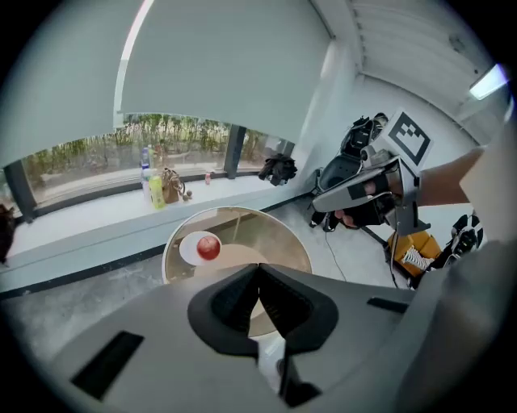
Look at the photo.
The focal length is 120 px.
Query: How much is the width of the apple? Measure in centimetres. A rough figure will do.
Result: 8 centimetres
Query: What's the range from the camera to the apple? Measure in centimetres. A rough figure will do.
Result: 37 centimetres
